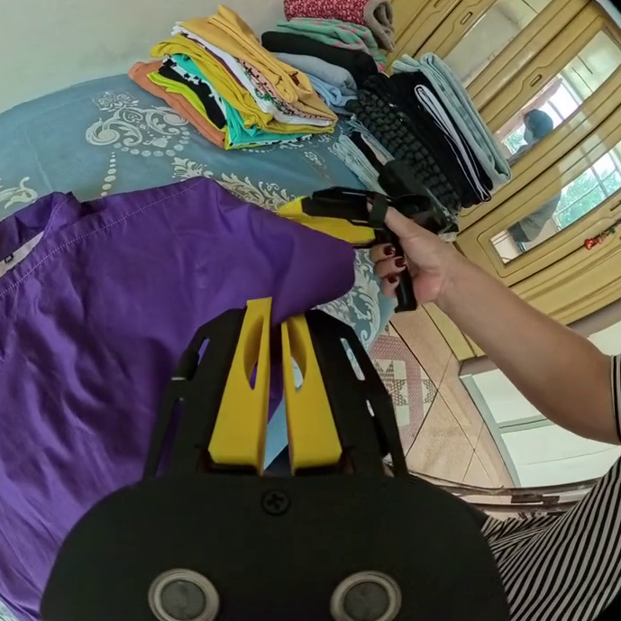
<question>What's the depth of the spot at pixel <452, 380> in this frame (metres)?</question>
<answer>1.419m.</answer>
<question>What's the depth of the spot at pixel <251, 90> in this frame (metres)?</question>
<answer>0.306m.</answer>
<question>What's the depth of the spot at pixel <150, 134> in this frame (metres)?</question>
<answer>0.339m.</answer>
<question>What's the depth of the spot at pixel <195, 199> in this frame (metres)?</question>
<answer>0.301m.</answer>
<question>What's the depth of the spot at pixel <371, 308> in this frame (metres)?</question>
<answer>0.406m.</answer>
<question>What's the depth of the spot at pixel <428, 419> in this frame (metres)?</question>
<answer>1.205m.</answer>
